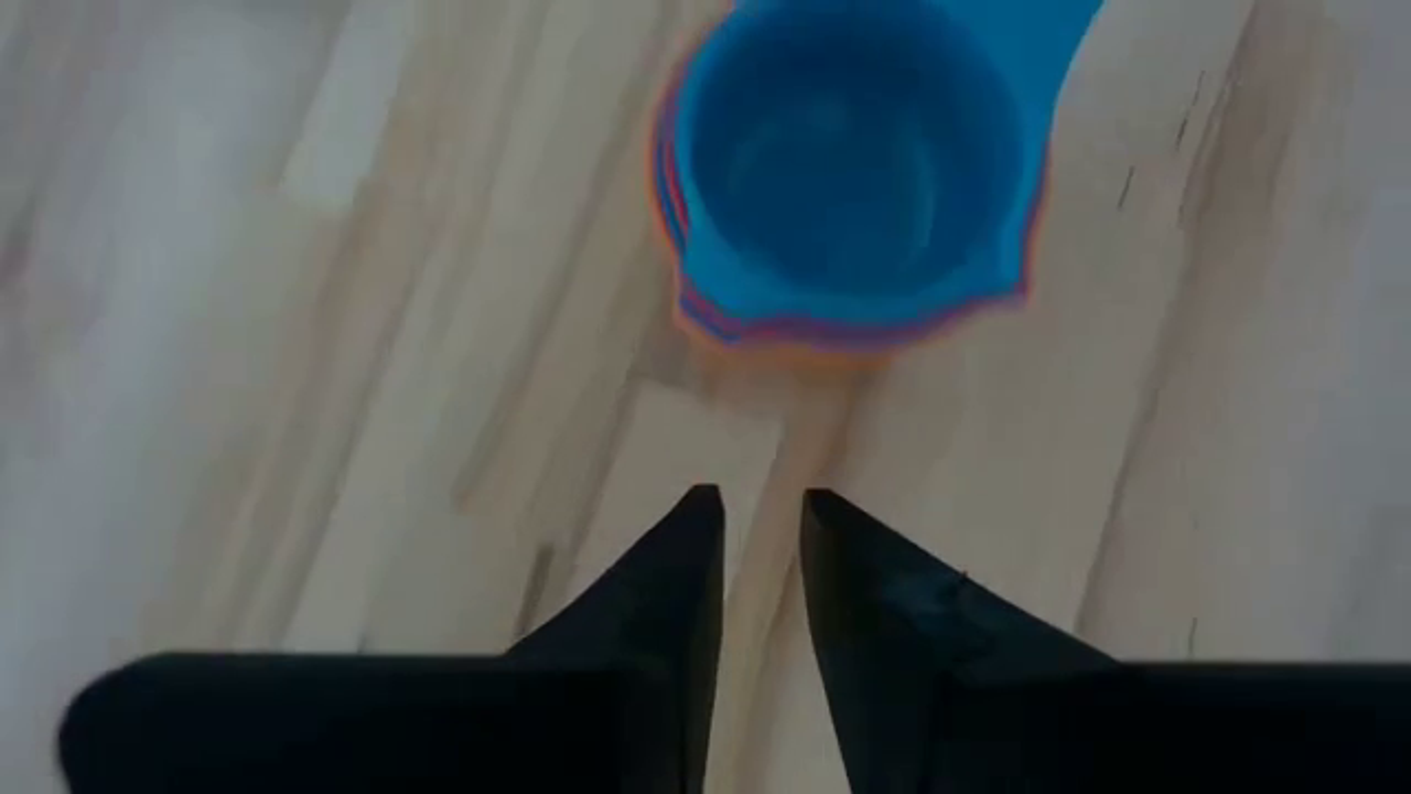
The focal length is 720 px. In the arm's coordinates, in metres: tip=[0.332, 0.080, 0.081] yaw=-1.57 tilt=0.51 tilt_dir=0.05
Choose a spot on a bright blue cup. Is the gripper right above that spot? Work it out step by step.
Bright blue cup: pixel (847, 164)
Going straight down, the gripper lands at: (758, 524)
Gap right in the image ≈ 0.021 m
Gap up in the image ≈ 0.085 m
Image right, in the arm's axes = (cos(yaw), sin(yaw)) = (cos(-1.57), sin(-1.57)) = (0.001, -1.000)
Image up, in the arm's axes = (-sin(yaw), cos(yaw)) = (1.000, 0.001)
Move = gap right * image right + gap up * image up = 0.021 * (0.001, -1.000) + 0.085 * (1.000, 0.001) = (0.085, -0.021) m
Target = tip + move = (0.332, 0.080) + (0.085, -0.021) = (0.417, 0.059) m
Length of the move = sqrt(0.085^2 + (-0.021)^2) = 0.088 m
Lined up (within 0.02 m)? 0.088 >= 0.02, so no
